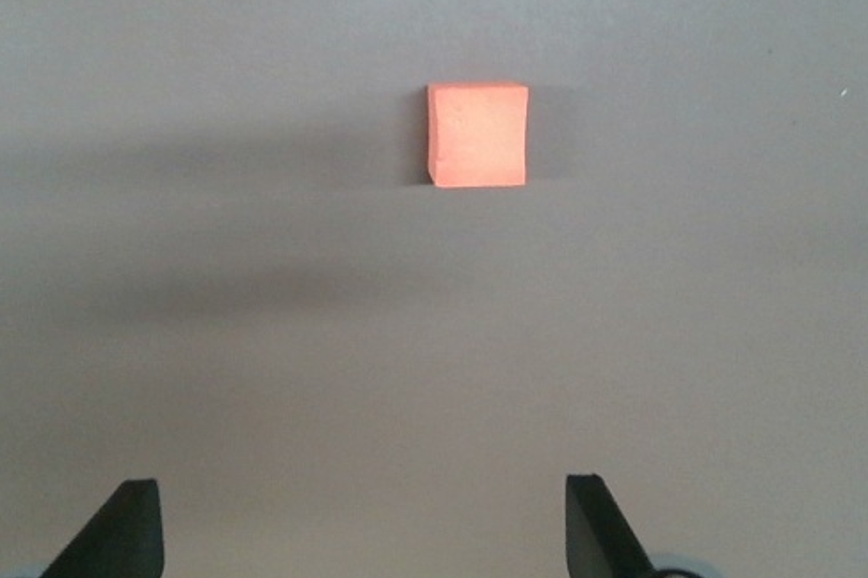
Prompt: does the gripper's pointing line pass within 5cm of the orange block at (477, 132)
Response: No

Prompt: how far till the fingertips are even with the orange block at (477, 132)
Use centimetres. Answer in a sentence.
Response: Projected onto the approach axis, the distance from the fingertips to the orange block at (477, 132) comes to 29.2cm.

